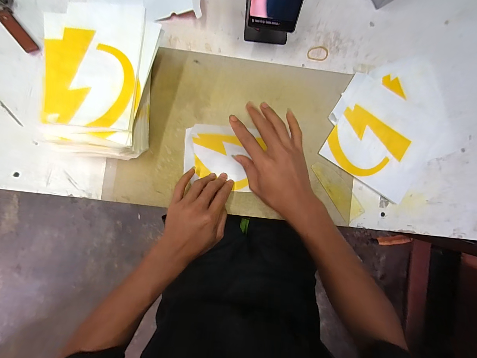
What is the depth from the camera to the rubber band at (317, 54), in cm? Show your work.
Edge pixels: (306, 53), (328, 53)
True size across the line of sight: about 4.0 cm
Apparent size = 328 - 306 = 22 px
Focal length: about 200 px
Depth = focal length * true size / apparent size = 200 * 4.0 / 22 = 36.4 cm
